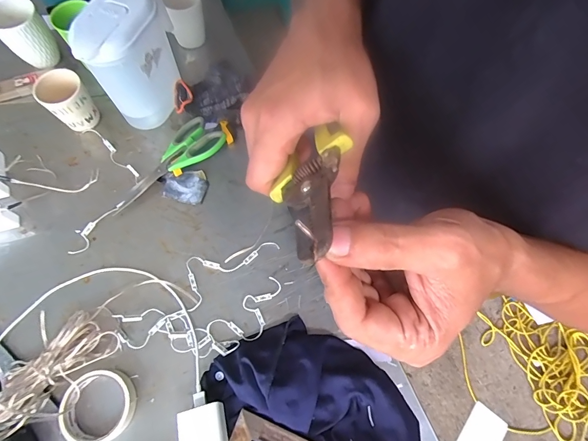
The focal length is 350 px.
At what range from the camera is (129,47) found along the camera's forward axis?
473 millimetres

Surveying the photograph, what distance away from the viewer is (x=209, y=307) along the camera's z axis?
0.52 m

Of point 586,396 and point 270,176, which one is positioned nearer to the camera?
point 270,176

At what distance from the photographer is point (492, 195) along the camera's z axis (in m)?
0.22

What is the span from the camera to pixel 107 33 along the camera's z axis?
1.520 feet

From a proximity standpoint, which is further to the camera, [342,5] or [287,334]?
[287,334]

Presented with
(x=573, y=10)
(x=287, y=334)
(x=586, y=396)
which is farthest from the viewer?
(x=586, y=396)

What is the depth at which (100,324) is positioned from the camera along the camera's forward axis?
493 millimetres

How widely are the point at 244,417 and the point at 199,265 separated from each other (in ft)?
0.74

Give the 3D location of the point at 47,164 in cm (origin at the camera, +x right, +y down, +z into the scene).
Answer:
(-42.8, -9.7, 60.1)

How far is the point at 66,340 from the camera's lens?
1.563 feet

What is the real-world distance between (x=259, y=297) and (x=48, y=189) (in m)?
0.40

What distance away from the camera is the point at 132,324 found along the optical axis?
0.50 meters

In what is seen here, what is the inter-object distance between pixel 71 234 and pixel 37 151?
0.17 m

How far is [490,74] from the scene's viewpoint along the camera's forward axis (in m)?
0.19

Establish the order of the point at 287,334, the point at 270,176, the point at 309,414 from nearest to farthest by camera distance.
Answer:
the point at 270,176 < the point at 309,414 < the point at 287,334

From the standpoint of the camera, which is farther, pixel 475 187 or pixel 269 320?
pixel 269 320

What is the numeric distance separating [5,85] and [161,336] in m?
0.56

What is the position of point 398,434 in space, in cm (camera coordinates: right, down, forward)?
(13.7, 28.2, 45.6)

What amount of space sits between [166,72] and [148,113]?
0.08 meters

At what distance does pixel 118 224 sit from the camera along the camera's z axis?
22.30 inches

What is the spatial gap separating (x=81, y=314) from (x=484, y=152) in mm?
540

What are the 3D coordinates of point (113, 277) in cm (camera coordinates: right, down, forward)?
(-27.9, 8.8, 53.4)
